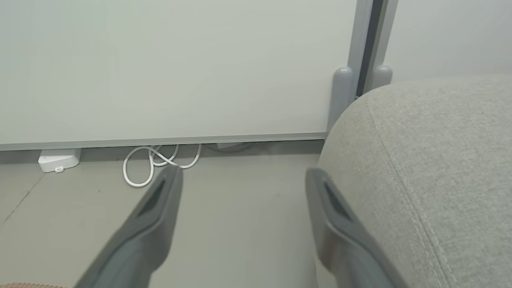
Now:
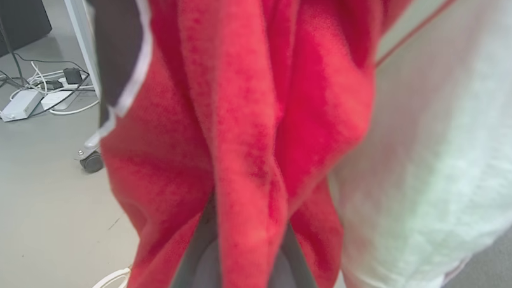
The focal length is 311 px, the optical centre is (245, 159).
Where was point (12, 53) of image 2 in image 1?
out of view
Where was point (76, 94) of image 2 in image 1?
out of view
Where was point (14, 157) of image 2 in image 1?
out of view
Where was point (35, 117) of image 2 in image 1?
out of view
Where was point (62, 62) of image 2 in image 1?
out of view
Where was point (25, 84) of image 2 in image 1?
out of view
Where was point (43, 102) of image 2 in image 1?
out of view
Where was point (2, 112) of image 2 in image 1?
out of view
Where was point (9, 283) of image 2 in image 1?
out of view
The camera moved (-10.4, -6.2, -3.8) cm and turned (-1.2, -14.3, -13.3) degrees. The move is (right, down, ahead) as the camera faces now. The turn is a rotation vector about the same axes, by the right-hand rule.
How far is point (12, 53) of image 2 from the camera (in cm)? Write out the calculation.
In image 1: out of view, so can't triangulate
Depth by eye: about 156.8 cm
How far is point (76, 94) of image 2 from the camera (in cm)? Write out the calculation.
In image 1: out of view, so can't triangulate
Depth by eye: about 123.6 cm
